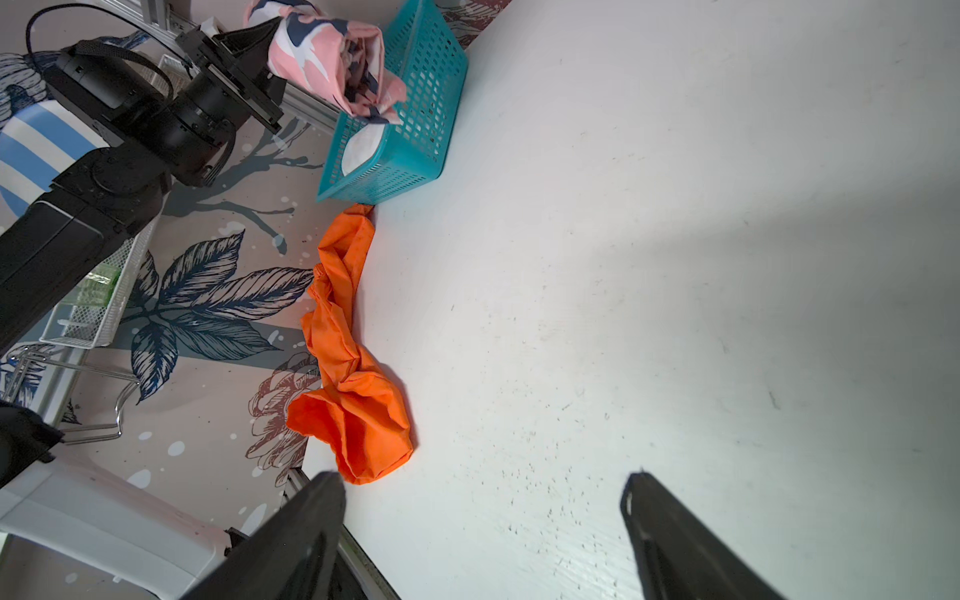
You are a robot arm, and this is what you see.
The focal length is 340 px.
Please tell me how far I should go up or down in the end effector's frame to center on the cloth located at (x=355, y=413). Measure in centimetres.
24.4 down
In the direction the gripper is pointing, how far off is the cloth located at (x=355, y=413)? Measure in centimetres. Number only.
27.5
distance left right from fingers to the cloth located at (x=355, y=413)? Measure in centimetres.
17.0 to the left
